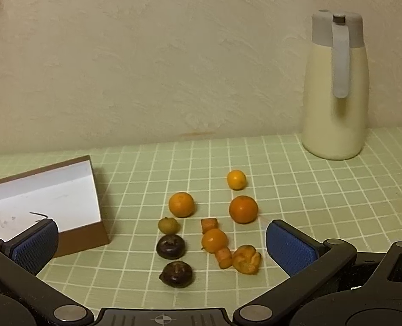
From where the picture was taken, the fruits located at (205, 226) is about 0.441m away.
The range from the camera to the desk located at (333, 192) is 0.500m.
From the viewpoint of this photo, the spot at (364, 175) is 0.526m away.
